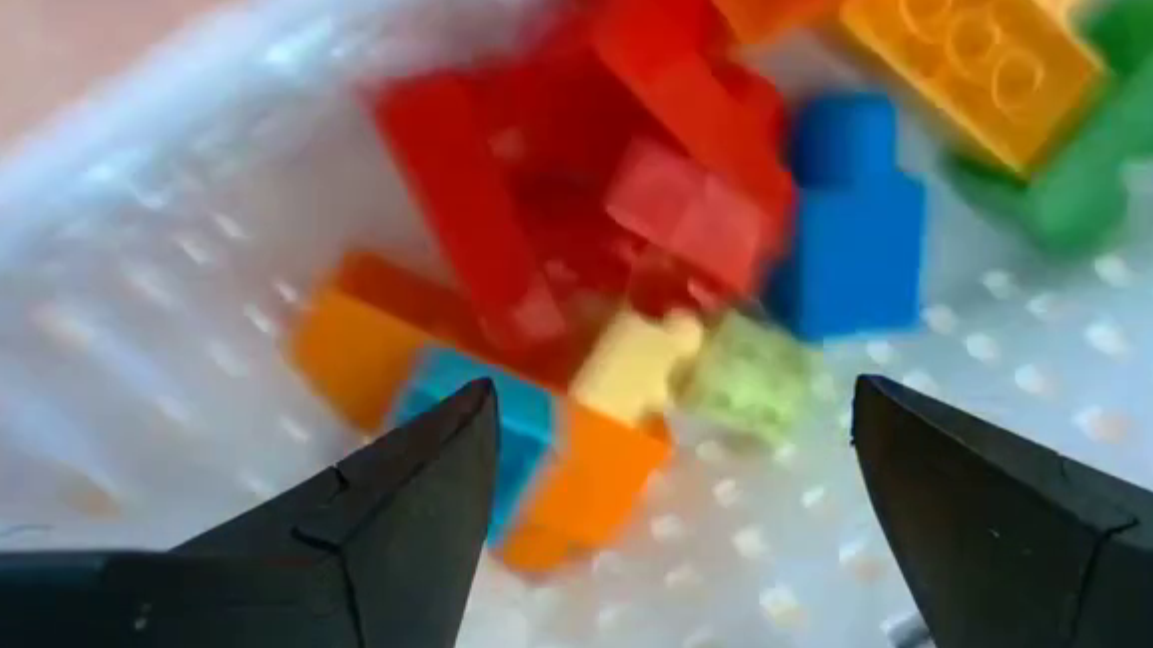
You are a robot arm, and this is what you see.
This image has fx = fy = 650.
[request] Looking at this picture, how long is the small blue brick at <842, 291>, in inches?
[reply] Roughly 2.2 in.
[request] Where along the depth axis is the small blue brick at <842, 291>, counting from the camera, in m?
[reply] Roughly 0.159 m.
